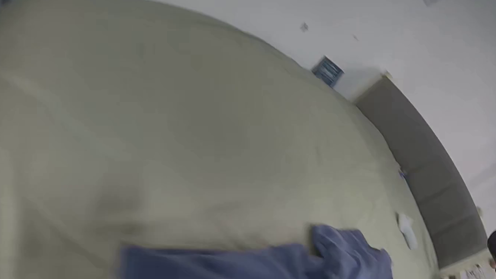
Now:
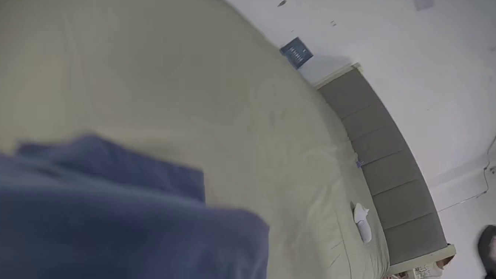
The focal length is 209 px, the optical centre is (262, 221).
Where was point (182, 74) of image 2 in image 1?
[249, 135]
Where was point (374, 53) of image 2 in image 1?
[399, 58]
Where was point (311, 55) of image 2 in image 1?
[341, 71]
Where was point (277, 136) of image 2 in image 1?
[325, 169]
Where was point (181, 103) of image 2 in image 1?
[255, 161]
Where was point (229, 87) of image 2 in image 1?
[282, 135]
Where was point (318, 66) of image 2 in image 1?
[351, 81]
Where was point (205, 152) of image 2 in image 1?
[278, 198]
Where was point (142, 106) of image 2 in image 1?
[231, 171]
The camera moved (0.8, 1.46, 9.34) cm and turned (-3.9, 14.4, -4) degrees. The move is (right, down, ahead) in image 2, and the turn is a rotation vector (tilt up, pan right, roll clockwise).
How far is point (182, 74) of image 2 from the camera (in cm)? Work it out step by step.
In image 1: (249, 135)
Lens distortion: too large to triangulate
Depth by eye ≈ 20.1 cm
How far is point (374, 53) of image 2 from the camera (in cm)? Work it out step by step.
In image 1: (399, 58)
Lens distortion: too large to triangulate
Depth by eye ≈ 92.1 cm
